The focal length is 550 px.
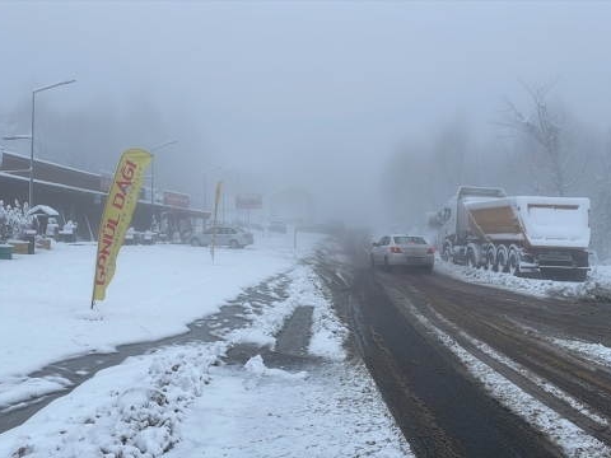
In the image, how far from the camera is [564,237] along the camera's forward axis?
19104 mm

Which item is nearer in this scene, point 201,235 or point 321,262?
point 321,262

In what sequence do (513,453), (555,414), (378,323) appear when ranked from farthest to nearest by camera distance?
(378,323)
(555,414)
(513,453)

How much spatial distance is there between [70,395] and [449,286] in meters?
13.8

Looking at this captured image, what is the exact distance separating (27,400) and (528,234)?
56.1 feet

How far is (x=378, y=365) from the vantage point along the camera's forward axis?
7203 millimetres

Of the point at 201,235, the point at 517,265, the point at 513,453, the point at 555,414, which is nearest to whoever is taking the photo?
the point at 513,453

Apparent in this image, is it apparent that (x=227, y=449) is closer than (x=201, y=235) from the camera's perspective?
Yes

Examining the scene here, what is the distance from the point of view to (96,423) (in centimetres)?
436

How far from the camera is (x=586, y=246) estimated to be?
62.3 feet

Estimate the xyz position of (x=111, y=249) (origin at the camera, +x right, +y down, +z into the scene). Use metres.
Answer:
(-3.56, 0.39, 10.10)

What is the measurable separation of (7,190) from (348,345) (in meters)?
31.1

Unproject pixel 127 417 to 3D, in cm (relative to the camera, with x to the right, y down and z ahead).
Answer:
(-145, 154, 450)

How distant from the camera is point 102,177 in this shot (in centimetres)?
4727

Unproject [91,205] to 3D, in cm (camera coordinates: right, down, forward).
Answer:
(-1692, -185, 4343)

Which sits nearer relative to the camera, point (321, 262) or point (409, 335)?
point (409, 335)

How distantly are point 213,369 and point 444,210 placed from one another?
23980 millimetres

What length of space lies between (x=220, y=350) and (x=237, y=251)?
28.1 m

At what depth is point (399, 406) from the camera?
18.0 feet

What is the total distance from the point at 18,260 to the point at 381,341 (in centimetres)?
1484

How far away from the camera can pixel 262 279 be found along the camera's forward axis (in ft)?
61.2

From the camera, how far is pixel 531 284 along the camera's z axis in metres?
17.4

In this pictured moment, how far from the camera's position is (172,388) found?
18.3 feet
